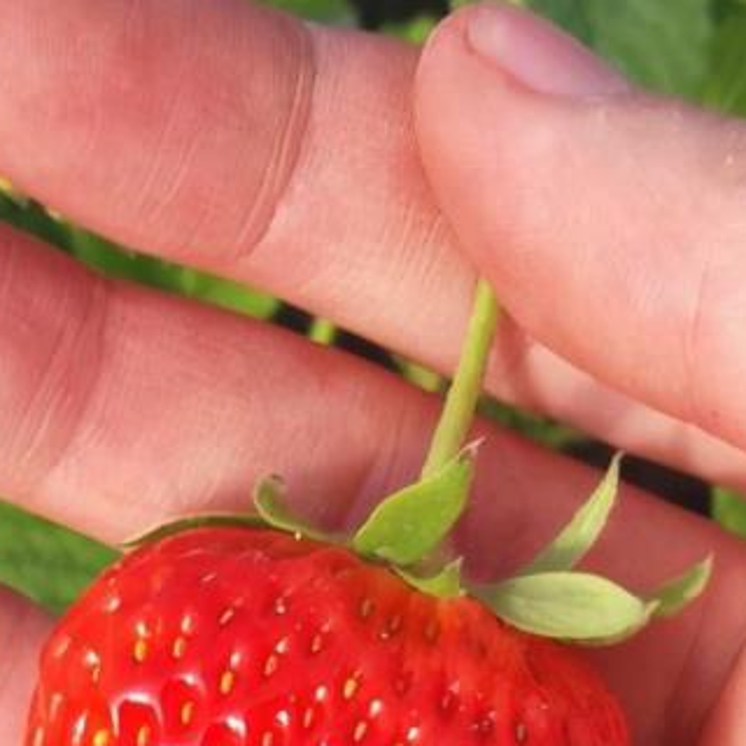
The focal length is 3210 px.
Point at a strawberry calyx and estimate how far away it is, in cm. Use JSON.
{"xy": [441, 572], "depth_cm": 23.8}
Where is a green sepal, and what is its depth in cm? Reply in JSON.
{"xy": [588, 604], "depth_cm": 23.9}
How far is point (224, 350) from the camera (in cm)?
28.2
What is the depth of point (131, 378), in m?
0.279
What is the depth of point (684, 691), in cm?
28.6
